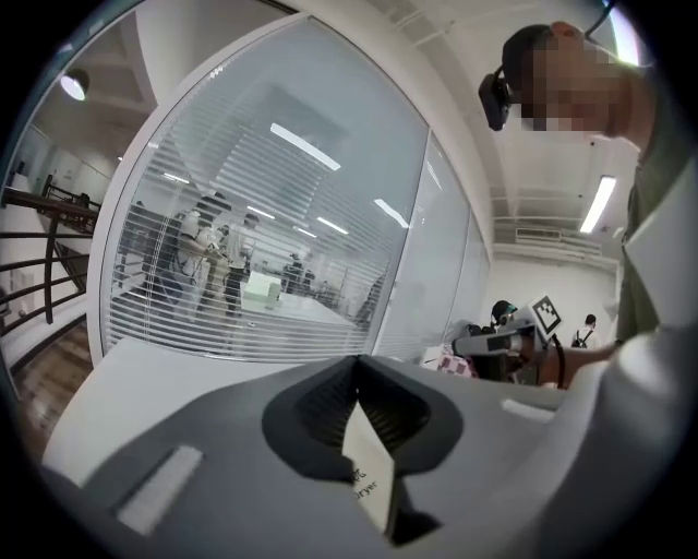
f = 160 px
Pixel (446, 282) is how far from the camera? Answer in centimeters. A rough figure will do.
Answer: Around 125 cm.
What's the length of the vector from pixel (345, 129) to pixel (446, 282)? Answer in centimeters. A rough figure will do.
Answer: Around 127 cm.
Taking depth into account, what's the distance between pixel (305, 194) and pixel (238, 191)? Answer in centimeters. A rough figure will do.
Answer: Around 22 cm.
From where the camera sits, does pixel (353, 260) lie nearer than pixel (452, 328)? (Y/N)
Answer: Y.
Figure out whether pixel (345, 129) or pixel (414, 137) is nearer the camera.
Answer: Pixel (345, 129).
pixel (238, 191) further from lens than pixel (305, 194)
(Y/N)
Answer: N.
